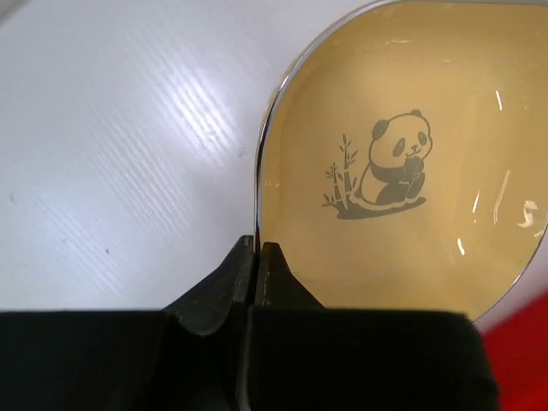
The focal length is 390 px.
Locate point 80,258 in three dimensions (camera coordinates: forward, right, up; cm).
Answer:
(26.4, -13.3, -3.6)

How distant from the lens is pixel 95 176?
10.03 inches

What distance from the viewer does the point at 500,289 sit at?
7.51 inches

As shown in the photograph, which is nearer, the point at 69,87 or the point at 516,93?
the point at 516,93

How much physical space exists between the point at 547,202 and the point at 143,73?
0.777 feet

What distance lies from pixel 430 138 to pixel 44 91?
0.760 feet

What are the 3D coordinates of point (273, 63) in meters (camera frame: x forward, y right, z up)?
(0.247, 0.000, 0.091)

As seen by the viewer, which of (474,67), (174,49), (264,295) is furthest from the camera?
(174,49)

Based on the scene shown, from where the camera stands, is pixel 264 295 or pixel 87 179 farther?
pixel 87 179

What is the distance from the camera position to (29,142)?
24.9cm

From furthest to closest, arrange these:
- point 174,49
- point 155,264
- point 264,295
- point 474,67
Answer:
point 155,264 → point 174,49 → point 474,67 → point 264,295

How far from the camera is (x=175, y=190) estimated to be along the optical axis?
0.848 feet

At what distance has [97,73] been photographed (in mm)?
244

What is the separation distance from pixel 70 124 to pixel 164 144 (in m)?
0.06

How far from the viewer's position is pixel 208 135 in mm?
253

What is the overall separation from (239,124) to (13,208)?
0.527 ft

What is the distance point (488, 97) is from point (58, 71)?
246mm

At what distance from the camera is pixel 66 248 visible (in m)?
0.26

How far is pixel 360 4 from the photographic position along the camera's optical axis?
243 mm

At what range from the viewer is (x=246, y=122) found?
0.25 meters

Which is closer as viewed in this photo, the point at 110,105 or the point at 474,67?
the point at 474,67

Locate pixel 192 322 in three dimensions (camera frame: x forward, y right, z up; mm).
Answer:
(72, -15, -22)

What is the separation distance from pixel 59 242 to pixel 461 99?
0.844ft
